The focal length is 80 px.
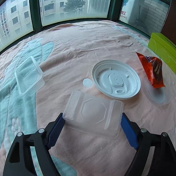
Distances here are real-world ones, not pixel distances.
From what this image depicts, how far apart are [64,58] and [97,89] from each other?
117 mm

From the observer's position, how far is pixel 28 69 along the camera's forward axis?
0.17 metres

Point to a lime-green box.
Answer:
(167, 53)

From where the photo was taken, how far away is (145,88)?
6.06 inches

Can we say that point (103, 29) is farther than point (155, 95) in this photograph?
Yes

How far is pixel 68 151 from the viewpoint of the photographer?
0.297 ft

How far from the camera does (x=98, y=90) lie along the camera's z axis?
0.483ft

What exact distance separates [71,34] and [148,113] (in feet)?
1.22

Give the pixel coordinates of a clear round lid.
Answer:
(156, 94)

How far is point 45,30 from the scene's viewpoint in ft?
1.13

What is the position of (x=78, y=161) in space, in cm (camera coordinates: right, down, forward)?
(-1.5, 10.2, 8.2)

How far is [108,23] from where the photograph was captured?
17.71 inches

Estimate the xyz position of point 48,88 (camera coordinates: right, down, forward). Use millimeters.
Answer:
(-74, 0, 147)

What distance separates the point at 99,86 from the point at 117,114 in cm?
5.6

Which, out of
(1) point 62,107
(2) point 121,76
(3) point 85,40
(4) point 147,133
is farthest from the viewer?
(3) point 85,40

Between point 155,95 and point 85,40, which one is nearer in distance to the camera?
point 155,95

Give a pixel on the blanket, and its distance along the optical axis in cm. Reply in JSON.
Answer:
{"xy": [78, 44], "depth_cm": 23.3}

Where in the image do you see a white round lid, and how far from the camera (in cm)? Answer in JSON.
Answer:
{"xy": [116, 80], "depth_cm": 15.5}

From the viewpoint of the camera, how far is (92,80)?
160 mm

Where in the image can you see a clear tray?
[28,75]

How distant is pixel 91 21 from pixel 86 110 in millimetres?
651

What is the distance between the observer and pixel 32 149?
83mm

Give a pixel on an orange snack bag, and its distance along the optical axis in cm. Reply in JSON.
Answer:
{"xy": [151, 70], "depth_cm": 13.5}
